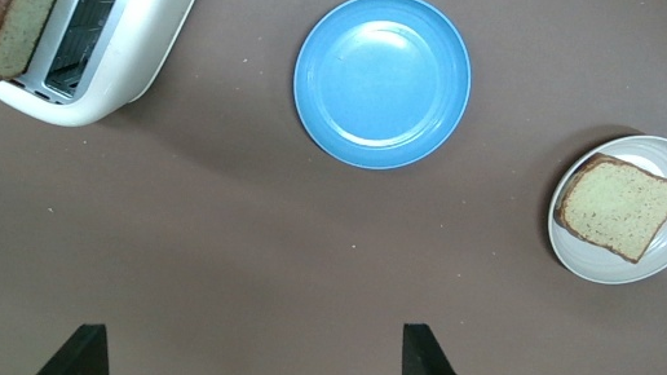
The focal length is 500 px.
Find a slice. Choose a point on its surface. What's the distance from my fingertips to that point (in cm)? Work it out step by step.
Where the fingertips would meet: pixel (257, 335), depth ~ 16.4 cm
Slice: pixel (615, 204), depth ~ 61.5 cm
Forward = object depth - fingertip depth = 61.5 - 16.4 = 45.1 cm
Right of the fingertips ~ 41.5 cm
Down from the fingertips ~ 1.1 cm
Distance = sqrt(forward**2 + right**2 + down**2) = sqrt(45.1**2 + 41.5**2 + 1.1**2) = 61.3 cm
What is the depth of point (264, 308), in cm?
66.4
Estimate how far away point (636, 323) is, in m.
0.688
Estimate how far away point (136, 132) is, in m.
0.593
